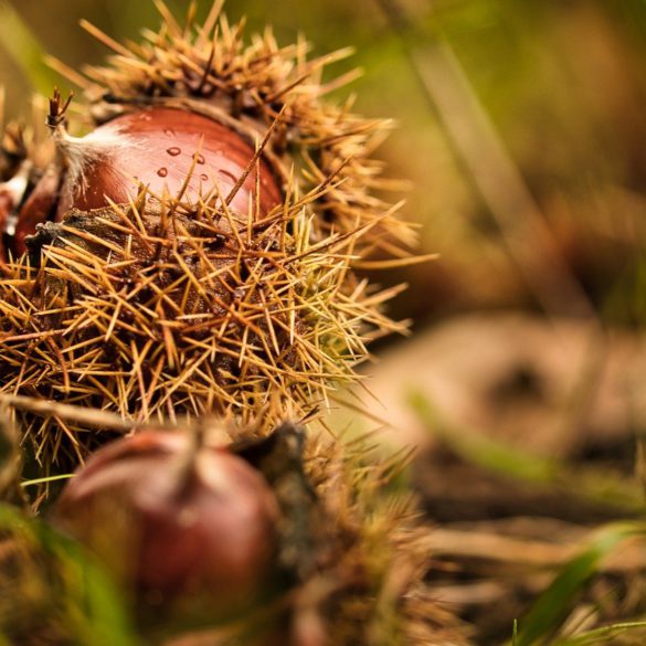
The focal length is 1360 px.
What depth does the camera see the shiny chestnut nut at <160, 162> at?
18.4 centimeters.
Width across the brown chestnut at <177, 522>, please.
2.3 centimeters.
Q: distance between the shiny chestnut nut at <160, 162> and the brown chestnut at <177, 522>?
6.1 centimeters.
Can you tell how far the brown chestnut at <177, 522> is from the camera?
14.1 centimeters.
